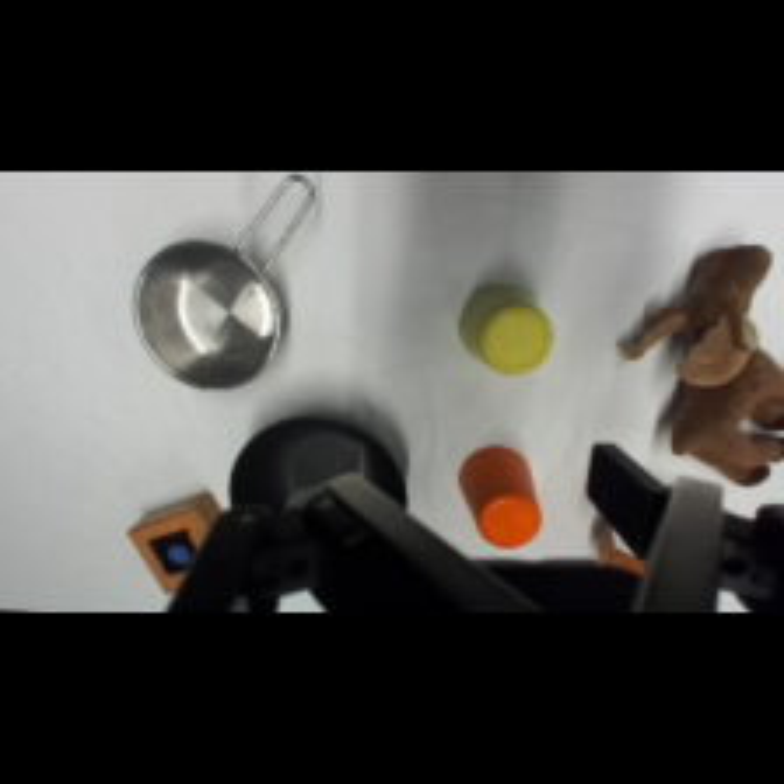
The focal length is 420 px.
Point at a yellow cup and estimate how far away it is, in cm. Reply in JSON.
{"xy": [502, 327], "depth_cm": 33.5}
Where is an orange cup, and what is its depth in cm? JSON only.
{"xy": [495, 484], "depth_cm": 39.7}
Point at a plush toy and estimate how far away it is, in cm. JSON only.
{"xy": [729, 379], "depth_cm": 36.8}
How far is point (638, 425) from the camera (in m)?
0.438
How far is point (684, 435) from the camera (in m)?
0.392
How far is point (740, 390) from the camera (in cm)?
36.6
